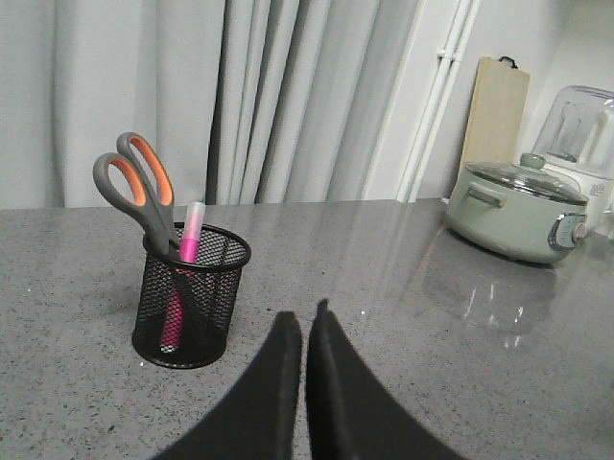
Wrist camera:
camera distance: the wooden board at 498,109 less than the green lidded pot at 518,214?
no
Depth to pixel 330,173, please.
946 mm
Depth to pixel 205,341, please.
396 mm
